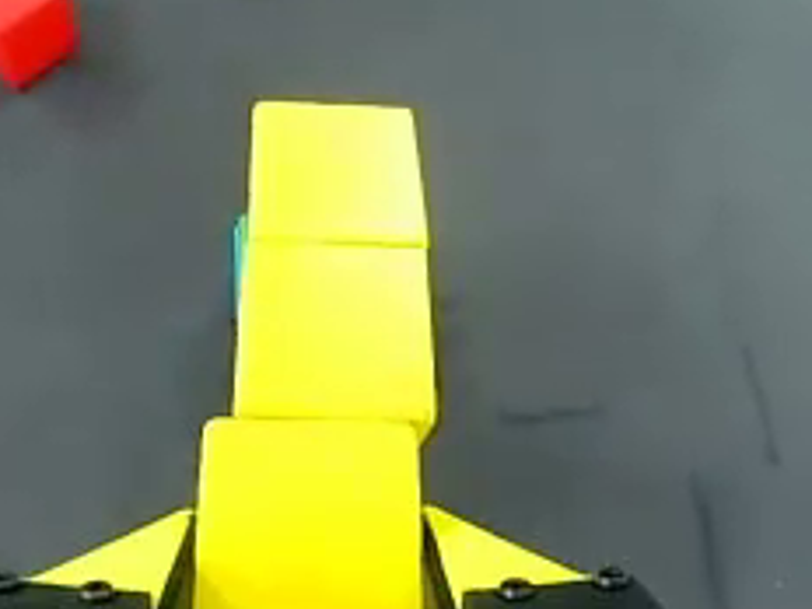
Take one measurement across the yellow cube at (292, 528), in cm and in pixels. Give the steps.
Actual size ≈ 2.9 cm
Opposite edges: (197, 528), (418, 528)
Size in the image = 418 - 197 = 221 px
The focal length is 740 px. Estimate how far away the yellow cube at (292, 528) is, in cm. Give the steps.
Depth = focal length × actual size / size in the image = 740 × 2.9 / 221 = 9.7 cm
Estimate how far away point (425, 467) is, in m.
0.188
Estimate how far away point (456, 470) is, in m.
0.188
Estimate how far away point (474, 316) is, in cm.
21.3
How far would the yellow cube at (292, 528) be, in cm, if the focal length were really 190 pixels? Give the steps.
Depth = focal length × actual size / size in the image = 190 × 2.9 / 221 = 2.5 cm
